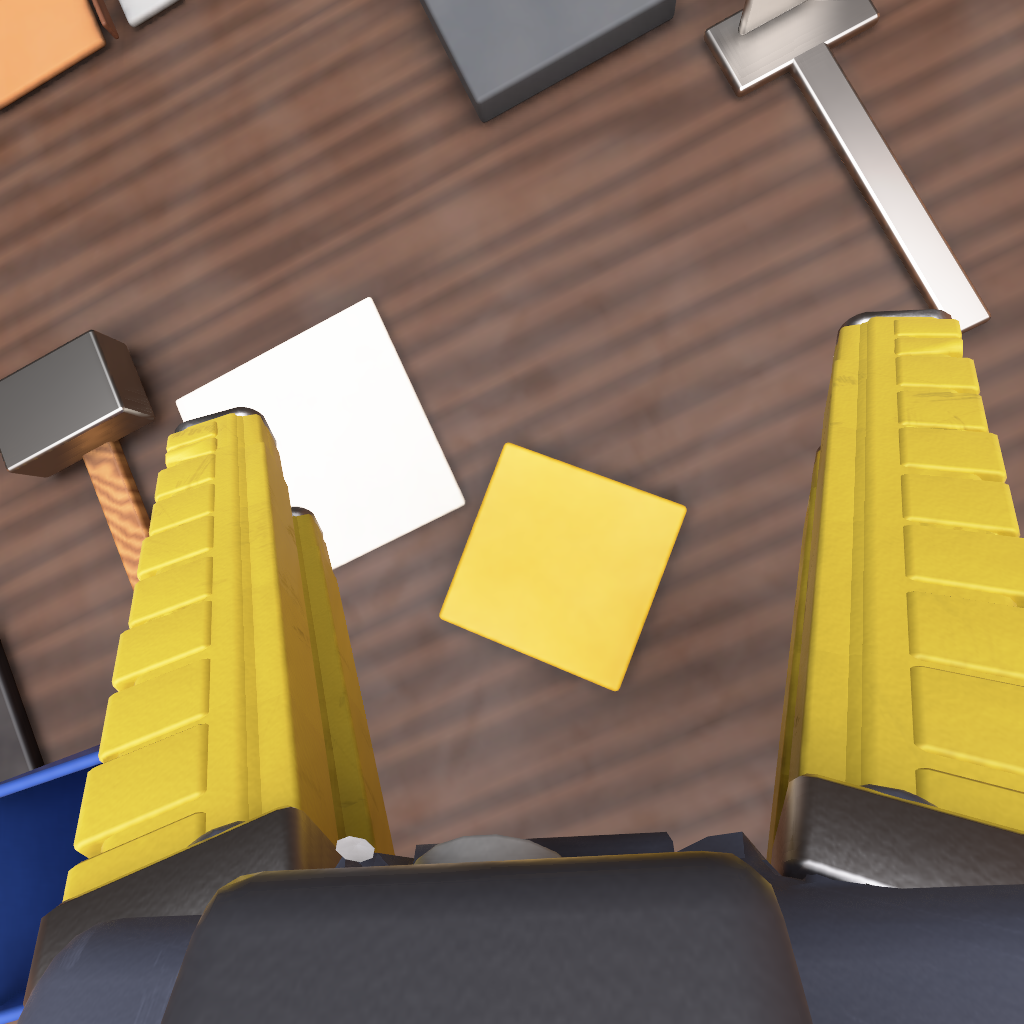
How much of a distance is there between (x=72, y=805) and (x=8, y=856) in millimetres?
29

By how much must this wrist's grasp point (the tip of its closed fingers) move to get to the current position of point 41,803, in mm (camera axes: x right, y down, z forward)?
(-183, 125, 82)

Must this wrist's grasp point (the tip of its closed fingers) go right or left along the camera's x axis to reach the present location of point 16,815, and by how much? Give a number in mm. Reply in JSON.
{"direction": "left", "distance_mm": 185}

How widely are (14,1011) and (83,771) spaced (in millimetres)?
80

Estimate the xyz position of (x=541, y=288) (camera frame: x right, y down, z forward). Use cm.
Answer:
(1.2, -9.3, 25.5)

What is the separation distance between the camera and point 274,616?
0.087 metres

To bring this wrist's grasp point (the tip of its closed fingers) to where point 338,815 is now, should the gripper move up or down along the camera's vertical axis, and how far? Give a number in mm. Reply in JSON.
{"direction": "down", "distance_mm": 63}

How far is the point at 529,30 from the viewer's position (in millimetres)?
249

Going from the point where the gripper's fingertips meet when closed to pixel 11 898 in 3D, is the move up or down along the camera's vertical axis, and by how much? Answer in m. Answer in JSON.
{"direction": "down", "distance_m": 0.147}

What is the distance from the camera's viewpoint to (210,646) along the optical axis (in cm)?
8.3

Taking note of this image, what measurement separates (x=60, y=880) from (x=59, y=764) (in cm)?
6.8

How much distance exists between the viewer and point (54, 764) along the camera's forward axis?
0.670 ft

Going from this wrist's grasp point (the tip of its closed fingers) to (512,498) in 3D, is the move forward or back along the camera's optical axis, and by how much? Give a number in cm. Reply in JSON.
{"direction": "forward", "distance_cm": 9.7}

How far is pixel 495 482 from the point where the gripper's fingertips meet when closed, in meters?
0.099

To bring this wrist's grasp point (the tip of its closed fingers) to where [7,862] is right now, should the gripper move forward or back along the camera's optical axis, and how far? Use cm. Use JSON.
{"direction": "forward", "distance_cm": 6.4}

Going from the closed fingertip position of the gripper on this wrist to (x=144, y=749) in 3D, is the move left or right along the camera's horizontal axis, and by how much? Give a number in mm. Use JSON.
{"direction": "left", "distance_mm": 51}

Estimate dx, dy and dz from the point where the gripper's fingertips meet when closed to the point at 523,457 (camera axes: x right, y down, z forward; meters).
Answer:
(-0.003, -0.005, 0.097)

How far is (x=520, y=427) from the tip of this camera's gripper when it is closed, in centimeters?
10.8

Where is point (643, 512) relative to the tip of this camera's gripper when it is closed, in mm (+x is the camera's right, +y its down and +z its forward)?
(43, 17, 89)

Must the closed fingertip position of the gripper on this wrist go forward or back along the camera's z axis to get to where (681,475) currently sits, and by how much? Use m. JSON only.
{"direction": "forward", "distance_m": 0.096}
